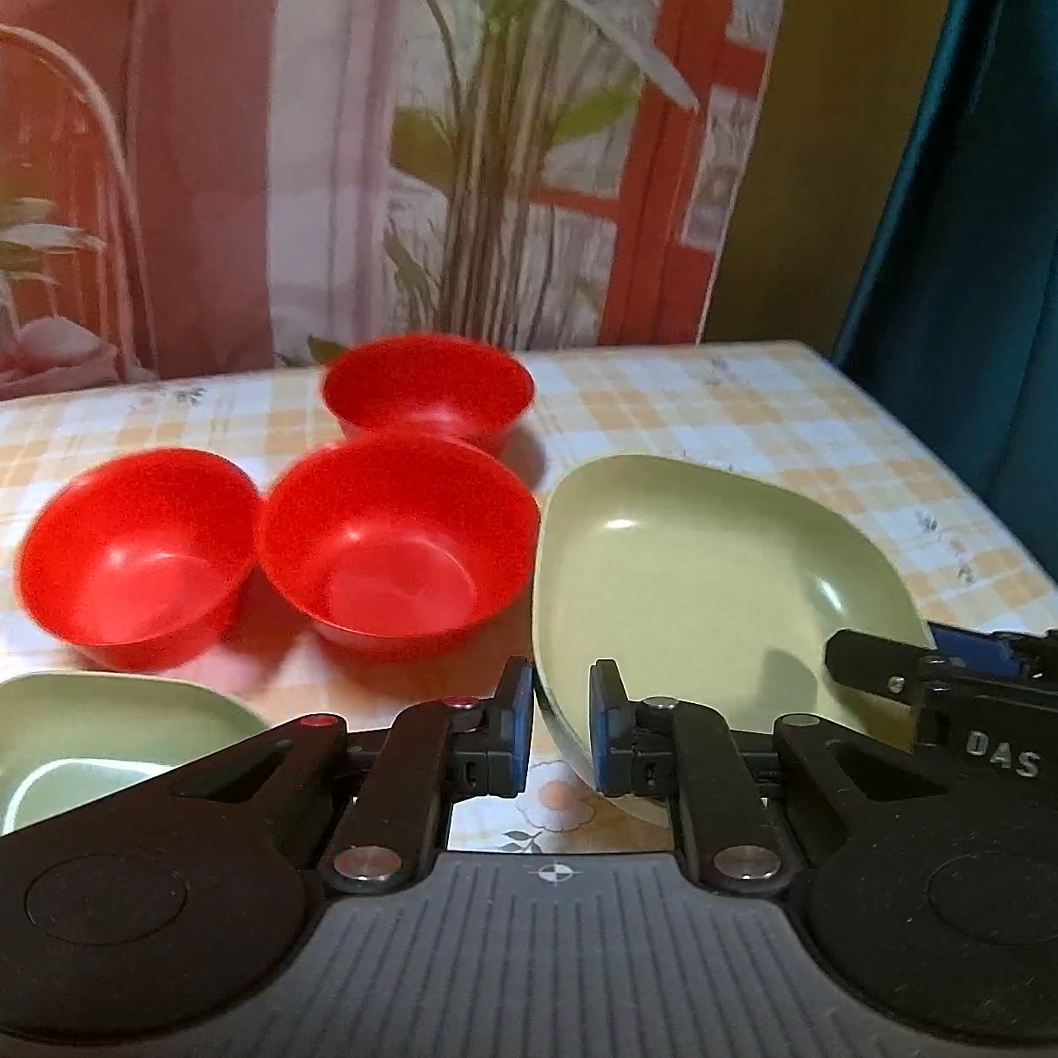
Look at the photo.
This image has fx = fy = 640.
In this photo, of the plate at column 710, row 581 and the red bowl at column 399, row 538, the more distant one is the red bowl.
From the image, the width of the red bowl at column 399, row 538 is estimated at 10.9 cm.
